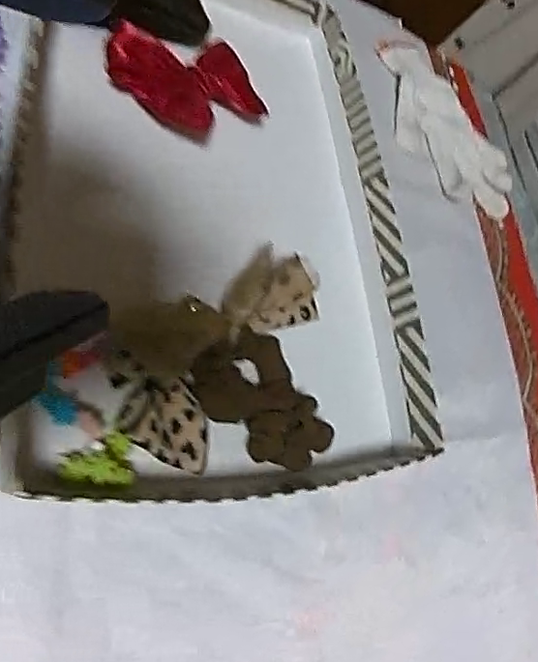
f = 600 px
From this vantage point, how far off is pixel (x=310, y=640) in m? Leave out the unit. 0.28
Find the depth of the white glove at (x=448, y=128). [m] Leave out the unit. 0.50
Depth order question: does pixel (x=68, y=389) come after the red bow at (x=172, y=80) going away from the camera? No.
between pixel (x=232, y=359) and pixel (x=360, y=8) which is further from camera pixel (x=360, y=8)
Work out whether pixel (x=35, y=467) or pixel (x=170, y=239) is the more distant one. pixel (x=170, y=239)
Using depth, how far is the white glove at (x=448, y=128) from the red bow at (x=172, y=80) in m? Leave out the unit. 0.30
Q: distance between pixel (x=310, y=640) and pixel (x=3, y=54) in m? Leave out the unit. 0.34
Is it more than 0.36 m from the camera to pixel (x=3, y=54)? No.
